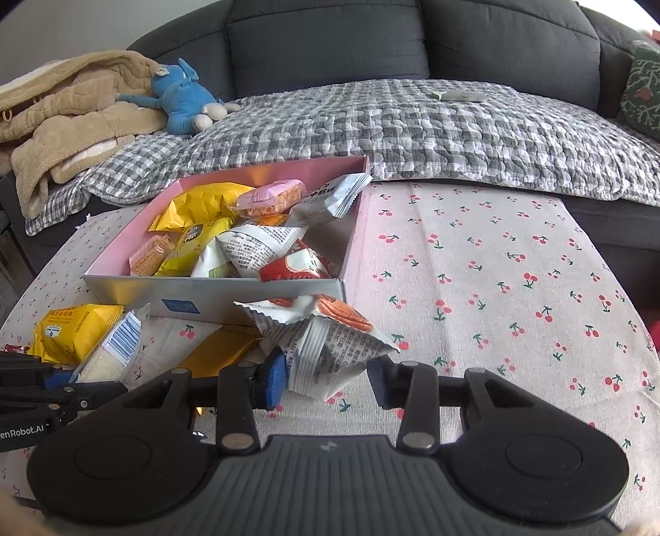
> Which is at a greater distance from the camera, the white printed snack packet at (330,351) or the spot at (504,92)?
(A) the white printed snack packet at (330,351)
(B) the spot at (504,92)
(B)
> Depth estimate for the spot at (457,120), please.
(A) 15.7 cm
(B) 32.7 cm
(B)
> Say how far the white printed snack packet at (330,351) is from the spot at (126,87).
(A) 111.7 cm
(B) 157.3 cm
(A)
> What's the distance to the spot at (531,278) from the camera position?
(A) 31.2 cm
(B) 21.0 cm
(B)
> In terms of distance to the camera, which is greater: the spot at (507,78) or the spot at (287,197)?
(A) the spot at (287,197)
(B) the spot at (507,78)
(B)
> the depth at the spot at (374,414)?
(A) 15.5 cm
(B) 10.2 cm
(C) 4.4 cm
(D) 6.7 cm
(A)
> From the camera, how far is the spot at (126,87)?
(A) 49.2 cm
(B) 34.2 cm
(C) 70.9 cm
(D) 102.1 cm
(C)
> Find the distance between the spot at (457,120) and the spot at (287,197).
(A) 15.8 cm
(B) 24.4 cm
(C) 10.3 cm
(B)
